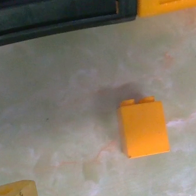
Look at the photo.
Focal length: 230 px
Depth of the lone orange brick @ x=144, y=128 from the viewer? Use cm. 17.1 cm
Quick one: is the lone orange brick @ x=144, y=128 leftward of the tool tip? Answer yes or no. No
